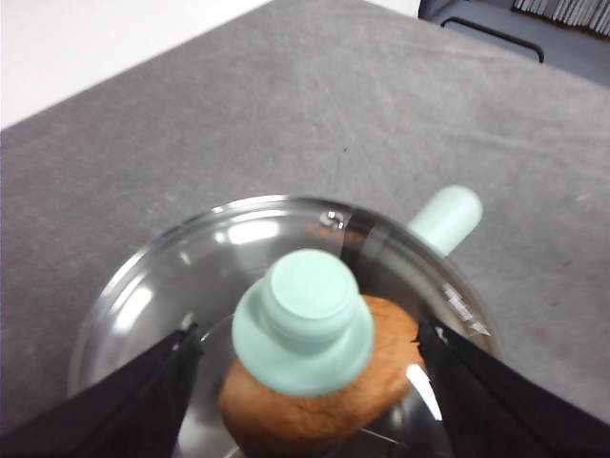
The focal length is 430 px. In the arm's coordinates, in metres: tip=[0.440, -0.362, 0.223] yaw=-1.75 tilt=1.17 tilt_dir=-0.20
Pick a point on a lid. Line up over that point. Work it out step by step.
Lid: pixel (200, 267)
Spot straight below the gripper: (313, 363)
Offset right in the picture ≈ -0.052 m
Offset up in the picture ≈ 0.068 m
Picture right, in the arm's axes = (cos(yaw), sin(yaw)) = (cos(-1.75), sin(-1.75)) = (-0.178, -0.984)
Picture up, in the arm's axes = (-sin(yaw), cos(yaw)) = (0.984, -0.178)
Move = offset right × picture right + offset up × picture up = -0.052 × (-0.178, -0.984) + 0.068 × (0.984, -0.178) = (0.076, 0.039) m
Goal = tip + move = (0.440, -0.362) + (0.076, 0.039) = (0.516, -0.323) m
Length of the move = √(0.076² + 0.039²) = 0.085 m
Lined up already (within 0.02 m)? 0.085 ≥ 0.02, so no
